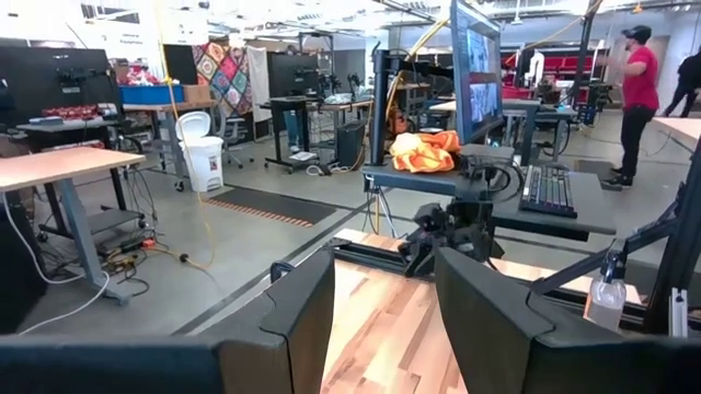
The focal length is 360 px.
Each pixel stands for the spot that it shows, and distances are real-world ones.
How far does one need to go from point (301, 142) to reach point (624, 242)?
524.8cm

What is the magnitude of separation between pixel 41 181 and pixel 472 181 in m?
2.12

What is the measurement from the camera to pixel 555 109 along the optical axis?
3853 mm

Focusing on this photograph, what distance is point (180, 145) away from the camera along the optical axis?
4232 mm

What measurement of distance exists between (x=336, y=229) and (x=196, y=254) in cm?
120.7

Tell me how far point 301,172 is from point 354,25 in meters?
2.51

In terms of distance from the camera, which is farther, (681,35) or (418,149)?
(681,35)

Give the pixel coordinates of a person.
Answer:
[638, 88]

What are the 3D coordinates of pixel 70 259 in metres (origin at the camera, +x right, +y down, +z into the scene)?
(-2.093, 0.438, 2.596)

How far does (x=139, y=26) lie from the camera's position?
4667 mm

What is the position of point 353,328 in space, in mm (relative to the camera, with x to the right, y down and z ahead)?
(-1, 253, 701)

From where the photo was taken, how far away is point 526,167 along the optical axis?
1445 millimetres

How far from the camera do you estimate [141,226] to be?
327.9 cm

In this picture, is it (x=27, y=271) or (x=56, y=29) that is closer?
(x=27, y=271)

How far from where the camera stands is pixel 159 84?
3668 millimetres

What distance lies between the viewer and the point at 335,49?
571.2 centimetres

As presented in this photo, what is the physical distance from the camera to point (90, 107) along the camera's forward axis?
290.2 cm

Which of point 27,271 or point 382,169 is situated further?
point 27,271
